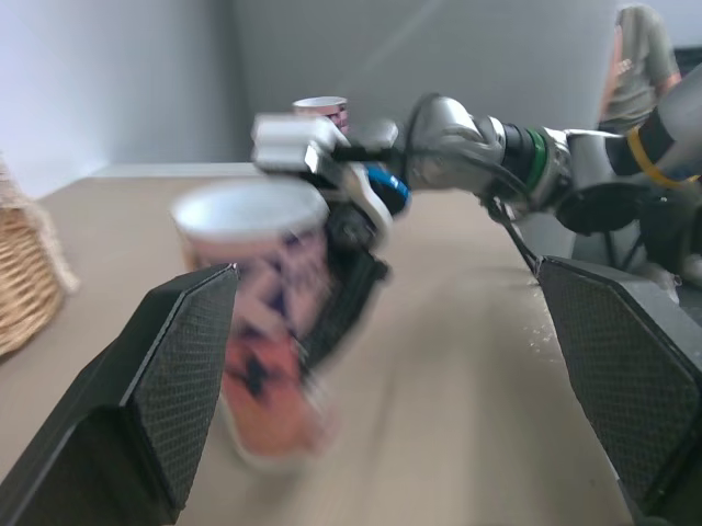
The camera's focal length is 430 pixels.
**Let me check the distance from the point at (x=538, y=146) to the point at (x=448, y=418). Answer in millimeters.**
221 mm

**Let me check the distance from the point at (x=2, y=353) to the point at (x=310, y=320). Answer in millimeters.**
308 mm

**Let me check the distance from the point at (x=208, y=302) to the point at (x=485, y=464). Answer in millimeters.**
231 mm

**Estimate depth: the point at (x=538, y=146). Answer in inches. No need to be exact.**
13 in

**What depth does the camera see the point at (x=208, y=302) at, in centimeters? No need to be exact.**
8 cm

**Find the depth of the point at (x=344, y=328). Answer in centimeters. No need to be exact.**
23 cm

